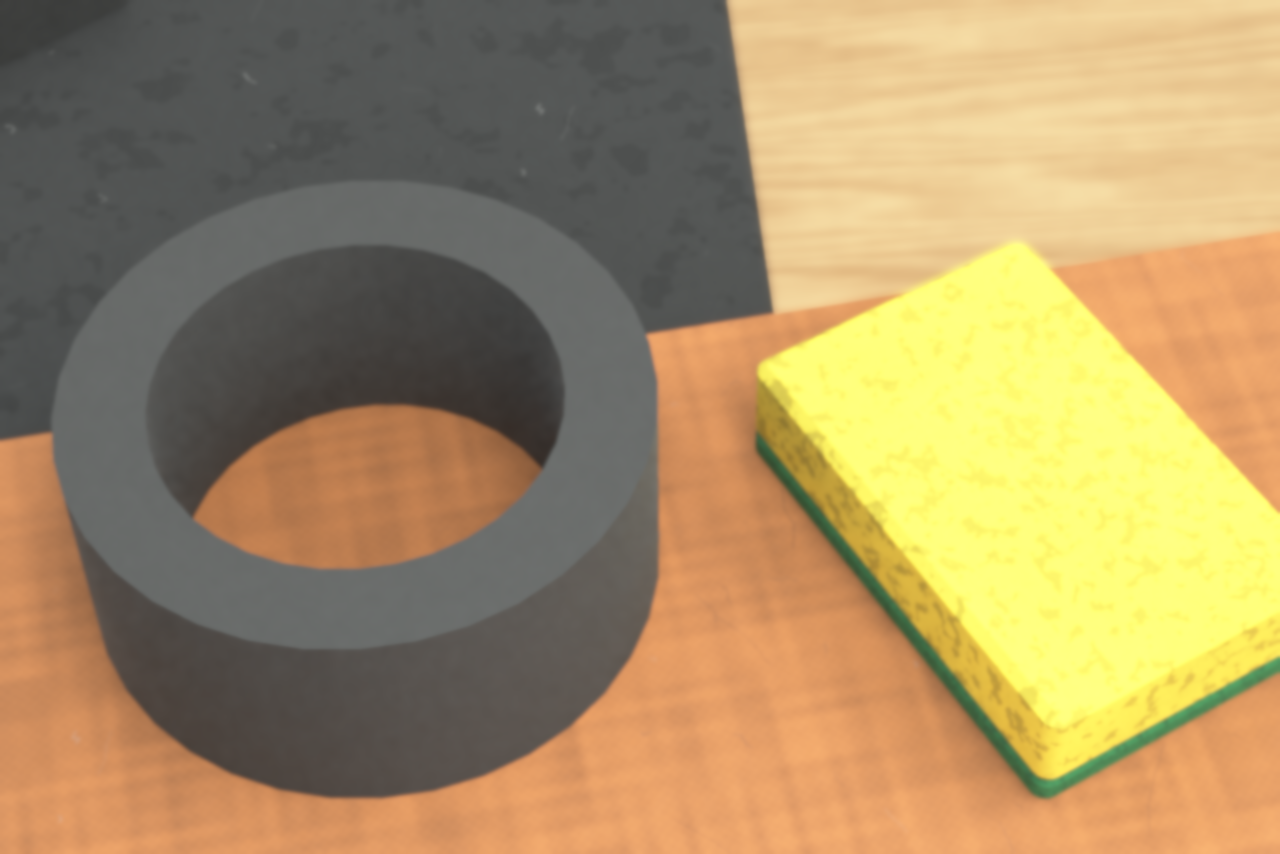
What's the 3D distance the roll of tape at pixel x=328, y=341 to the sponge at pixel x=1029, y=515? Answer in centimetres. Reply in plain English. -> Looks like 14.1 centimeters.
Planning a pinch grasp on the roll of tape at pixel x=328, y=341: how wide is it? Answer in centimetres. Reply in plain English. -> My estimate is 10.6 centimeters.
